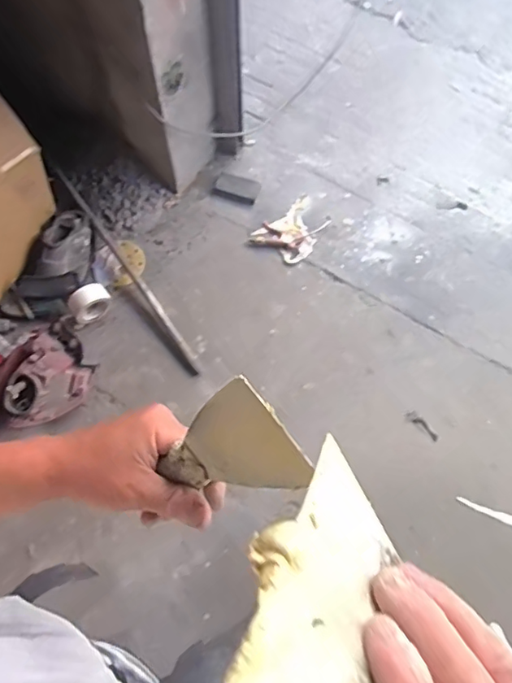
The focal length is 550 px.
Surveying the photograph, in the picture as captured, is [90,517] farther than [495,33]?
No

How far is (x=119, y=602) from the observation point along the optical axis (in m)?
1.223

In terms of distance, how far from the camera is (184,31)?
3.888 feet

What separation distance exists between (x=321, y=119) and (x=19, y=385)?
117.0 cm

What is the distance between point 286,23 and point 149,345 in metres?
1.192

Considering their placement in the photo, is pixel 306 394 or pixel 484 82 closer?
pixel 306 394

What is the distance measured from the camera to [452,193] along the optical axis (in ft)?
5.280

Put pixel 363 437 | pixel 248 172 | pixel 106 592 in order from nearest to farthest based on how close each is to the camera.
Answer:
pixel 106 592, pixel 363 437, pixel 248 172

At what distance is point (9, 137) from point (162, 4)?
438 millimetres

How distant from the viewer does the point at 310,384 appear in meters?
1.424

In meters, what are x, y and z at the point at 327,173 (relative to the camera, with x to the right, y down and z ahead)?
(0.213, -0.497, 1.619)

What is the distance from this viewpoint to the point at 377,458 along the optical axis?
53.92 inches

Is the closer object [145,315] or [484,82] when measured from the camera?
[145,315]

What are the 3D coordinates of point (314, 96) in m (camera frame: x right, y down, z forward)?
(0.186, -0.772, 1.722)

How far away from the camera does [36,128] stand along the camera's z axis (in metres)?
1.368

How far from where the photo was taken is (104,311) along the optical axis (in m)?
1.444

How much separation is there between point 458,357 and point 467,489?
32.8 centimetres

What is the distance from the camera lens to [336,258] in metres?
1.514

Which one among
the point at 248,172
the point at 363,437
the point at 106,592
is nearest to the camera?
the point at 106,592

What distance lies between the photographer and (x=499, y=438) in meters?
1.355

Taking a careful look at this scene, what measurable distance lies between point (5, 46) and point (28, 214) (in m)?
0.364

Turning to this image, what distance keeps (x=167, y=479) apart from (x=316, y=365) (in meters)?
1.089

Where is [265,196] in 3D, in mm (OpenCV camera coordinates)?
(27, -420, 1581)
